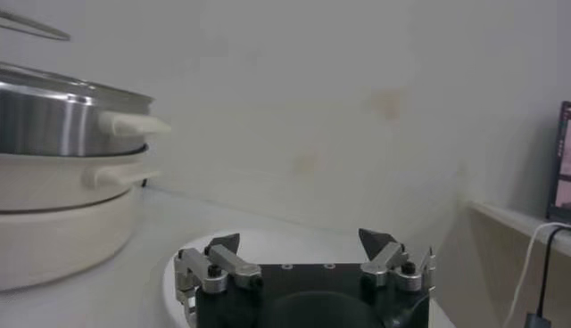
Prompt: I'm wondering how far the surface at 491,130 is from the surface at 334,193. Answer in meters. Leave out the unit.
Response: 0.377

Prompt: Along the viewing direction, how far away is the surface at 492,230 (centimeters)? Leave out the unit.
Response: 67.5

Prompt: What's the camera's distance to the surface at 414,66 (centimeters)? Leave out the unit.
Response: 63.6

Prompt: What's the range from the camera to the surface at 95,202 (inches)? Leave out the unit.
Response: 13.4

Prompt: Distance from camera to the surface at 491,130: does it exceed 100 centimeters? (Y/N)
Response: N

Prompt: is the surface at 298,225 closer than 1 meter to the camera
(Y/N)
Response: Y

